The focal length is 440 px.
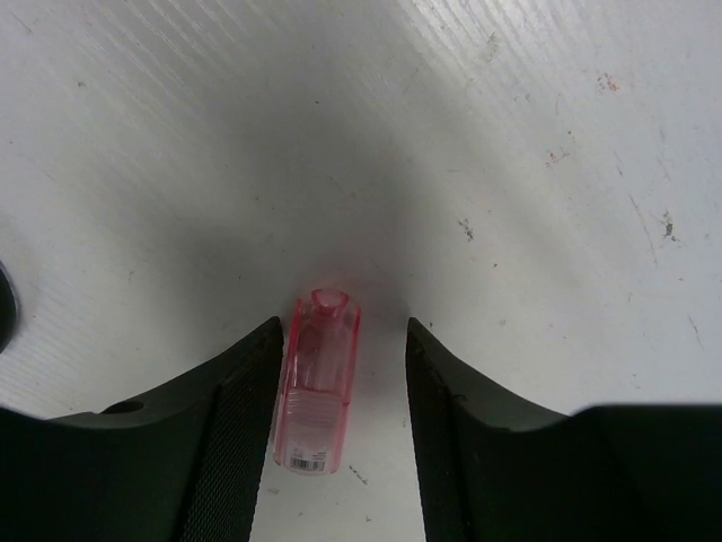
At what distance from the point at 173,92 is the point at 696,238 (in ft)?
0.516

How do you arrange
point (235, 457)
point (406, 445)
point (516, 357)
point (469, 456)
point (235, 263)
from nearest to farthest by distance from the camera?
point (469, 456) < point (235, 457) < point (235, 263) < point (516, 357) < point (406, 445)

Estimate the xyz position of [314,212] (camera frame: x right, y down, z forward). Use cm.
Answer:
(-1.4, -1.9, 12.8)

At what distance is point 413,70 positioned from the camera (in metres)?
0.108

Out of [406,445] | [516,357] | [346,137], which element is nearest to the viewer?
[346,137]

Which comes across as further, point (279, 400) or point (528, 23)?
point (279, 400)

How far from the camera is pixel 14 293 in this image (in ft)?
0.458

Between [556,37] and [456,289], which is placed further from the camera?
[456,289]

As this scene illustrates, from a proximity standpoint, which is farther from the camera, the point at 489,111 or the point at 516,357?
the point at 516,357

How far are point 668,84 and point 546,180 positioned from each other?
0.119 ft

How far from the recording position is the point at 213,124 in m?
0.114

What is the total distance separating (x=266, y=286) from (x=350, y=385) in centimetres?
4.7

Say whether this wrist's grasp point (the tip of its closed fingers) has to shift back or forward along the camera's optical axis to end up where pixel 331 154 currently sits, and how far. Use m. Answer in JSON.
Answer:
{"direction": "back", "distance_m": 0.030}

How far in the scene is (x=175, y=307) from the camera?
0.145m

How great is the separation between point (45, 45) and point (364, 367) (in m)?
0.130

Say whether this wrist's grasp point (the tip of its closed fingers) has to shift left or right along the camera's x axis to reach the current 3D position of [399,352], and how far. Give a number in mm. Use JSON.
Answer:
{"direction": "right", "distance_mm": 20}

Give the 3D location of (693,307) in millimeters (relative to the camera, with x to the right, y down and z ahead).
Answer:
(115, 10, 151)

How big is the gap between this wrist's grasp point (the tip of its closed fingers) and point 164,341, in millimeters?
63

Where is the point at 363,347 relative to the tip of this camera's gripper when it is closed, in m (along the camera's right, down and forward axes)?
(0.007, 0.008, 0.007)

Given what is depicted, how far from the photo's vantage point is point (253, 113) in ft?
0.369

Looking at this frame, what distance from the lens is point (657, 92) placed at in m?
0.112

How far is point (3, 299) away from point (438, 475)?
14.0cm

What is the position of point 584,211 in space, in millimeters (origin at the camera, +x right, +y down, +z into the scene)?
(66, -20, 130)

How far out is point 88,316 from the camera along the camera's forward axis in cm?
14.6

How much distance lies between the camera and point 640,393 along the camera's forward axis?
174 mm

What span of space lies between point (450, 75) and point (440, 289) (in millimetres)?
65

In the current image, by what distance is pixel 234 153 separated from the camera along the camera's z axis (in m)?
0.118
